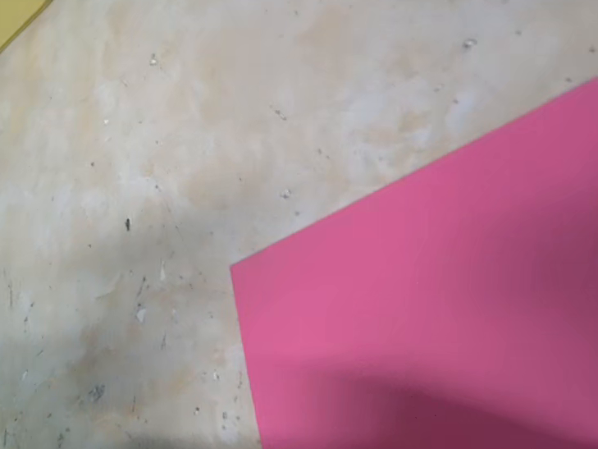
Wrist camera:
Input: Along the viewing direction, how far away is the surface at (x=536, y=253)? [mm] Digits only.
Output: 164
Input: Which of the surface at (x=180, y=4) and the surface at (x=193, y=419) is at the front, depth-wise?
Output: surface at (x=193, y=419)
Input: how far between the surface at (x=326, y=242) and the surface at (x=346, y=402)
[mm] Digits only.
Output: 54
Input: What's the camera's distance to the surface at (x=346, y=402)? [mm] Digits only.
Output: 191
